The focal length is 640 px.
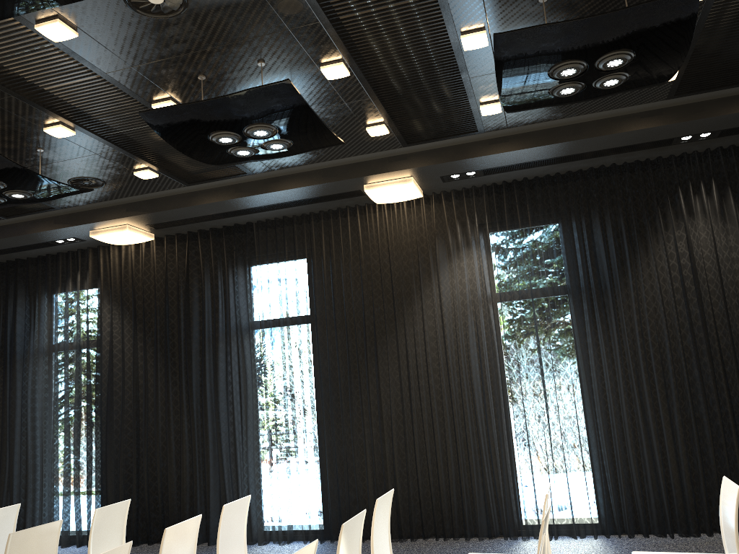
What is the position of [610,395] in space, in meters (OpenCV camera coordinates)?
(2.23, 1.10, 5.92)

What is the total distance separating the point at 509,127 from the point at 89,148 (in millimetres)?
3598

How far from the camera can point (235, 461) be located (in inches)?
268

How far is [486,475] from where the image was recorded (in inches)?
241

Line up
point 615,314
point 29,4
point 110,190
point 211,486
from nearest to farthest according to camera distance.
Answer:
point 29,4, point 615,314, point 110,190, point 211,486

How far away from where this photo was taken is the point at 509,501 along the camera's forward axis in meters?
5.98

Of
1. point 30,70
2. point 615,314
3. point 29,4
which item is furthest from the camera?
point 615,314

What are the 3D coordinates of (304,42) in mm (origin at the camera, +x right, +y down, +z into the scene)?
(-410, -1474, 4015)

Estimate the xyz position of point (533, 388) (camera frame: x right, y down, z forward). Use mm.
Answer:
(1599, 1086, 6234)

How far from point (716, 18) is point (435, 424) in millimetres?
4115

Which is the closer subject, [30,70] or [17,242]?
[30,70]

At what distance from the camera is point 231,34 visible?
387 cm

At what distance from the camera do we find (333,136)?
4557mm

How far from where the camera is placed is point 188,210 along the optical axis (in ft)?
22.2

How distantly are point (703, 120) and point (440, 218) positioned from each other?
2.55 m

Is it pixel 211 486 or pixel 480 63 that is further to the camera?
pixel 211 486

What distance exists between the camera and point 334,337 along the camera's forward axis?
6.85 metres

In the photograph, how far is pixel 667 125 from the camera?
18.0 ft

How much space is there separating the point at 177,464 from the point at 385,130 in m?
4.36

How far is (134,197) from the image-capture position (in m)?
6.68

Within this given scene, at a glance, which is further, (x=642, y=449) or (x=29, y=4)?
(x=642, y=449)

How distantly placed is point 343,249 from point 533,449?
9.12 ft

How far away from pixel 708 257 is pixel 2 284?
26.6 feet
